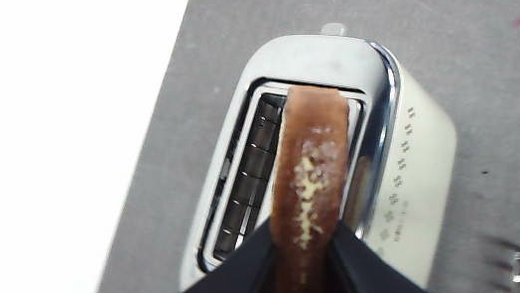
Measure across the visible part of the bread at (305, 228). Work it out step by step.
Actual size: about 1.5 cm
Endpoints: (271, 225), (333, 232)
Size in the image = sqrt((333 - 271)^2 + (232 - 225)^2) = 62 px
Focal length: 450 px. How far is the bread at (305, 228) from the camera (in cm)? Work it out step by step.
Distance from the camera = focal length * actual size / size in the image = 450 * 1.5 / 62 = 10.9 cm
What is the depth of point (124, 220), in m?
0.720
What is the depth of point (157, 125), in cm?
73.5
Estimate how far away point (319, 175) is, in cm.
10.3
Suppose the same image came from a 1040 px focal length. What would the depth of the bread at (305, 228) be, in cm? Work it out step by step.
Distance from the camera = focal length * actual size / size in the image = 1040 * 1.5 / 62 = 25.2 cm
